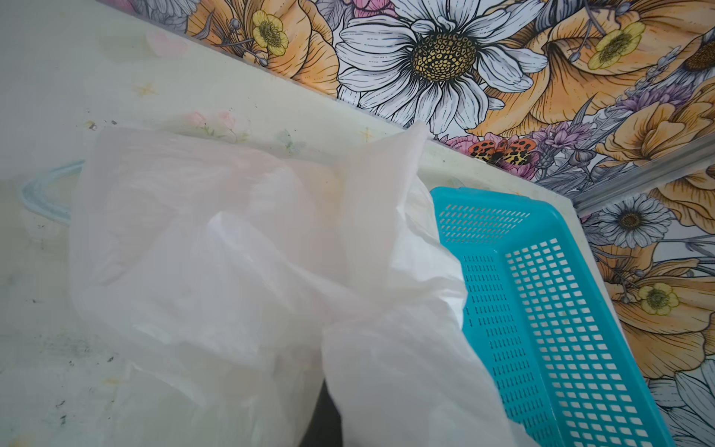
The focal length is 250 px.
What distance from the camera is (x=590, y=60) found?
0.404 metres

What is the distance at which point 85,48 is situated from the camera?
0.331 m

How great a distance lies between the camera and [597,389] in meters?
0.332

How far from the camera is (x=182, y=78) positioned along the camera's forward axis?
0.368 metres

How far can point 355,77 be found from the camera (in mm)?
463

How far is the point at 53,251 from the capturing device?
0.234m

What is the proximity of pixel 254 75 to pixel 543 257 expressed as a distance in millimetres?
545

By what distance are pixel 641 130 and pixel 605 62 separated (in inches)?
8.12

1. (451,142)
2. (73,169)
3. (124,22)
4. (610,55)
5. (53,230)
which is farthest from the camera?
(451,142)

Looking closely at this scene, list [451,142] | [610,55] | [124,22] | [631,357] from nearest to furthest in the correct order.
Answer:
[631,357] < [124,22] < [610,55] < [451,142]

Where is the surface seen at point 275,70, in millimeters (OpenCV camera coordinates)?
(-135, -250, 467)

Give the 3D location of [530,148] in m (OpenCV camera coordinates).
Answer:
(0.410, -0.139, 0.563)

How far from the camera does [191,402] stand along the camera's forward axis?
22.6cm

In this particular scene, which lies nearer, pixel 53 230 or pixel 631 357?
pixel 53 230

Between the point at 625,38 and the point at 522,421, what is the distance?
0.539 meters

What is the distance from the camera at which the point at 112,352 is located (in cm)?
22.0

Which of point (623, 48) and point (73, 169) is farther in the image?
point (623, 48)

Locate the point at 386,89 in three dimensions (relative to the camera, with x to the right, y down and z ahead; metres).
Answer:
(0.072, -0.223, 0.478)

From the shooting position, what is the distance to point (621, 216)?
0.616m

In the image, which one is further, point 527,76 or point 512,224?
point 527,76

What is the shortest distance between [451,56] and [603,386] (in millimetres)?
492

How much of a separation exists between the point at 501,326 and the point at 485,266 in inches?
3.50

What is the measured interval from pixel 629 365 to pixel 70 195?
667 mm
